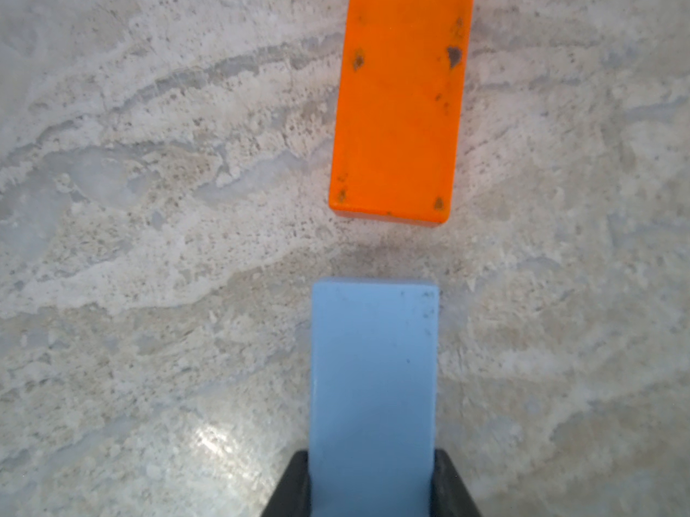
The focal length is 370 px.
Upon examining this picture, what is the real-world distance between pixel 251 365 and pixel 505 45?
0.107m

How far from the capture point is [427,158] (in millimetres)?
84

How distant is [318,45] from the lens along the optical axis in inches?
4.00

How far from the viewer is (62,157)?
0.109 meters

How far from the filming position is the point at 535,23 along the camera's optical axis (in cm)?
9.6

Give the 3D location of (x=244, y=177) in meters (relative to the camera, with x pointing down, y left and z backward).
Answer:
(-0.021, 0.027, -0.103)

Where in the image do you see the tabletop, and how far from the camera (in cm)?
[101,275], 10.7 cm

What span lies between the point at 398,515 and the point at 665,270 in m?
0.090

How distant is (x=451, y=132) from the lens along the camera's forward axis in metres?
0.083

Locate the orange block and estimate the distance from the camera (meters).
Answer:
(400, 94), 0.085 meters

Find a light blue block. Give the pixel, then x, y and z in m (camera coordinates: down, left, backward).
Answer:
(376, 366), at (0.023, -0.007, -0.084)

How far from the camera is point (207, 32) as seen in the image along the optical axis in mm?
105

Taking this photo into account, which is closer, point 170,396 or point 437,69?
point 437,69

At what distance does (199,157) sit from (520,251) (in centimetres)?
9.1

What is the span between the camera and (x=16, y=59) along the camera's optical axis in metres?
0.111

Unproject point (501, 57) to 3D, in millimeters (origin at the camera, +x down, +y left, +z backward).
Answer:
(-51, -43, -96)

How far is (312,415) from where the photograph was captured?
0.281 feet
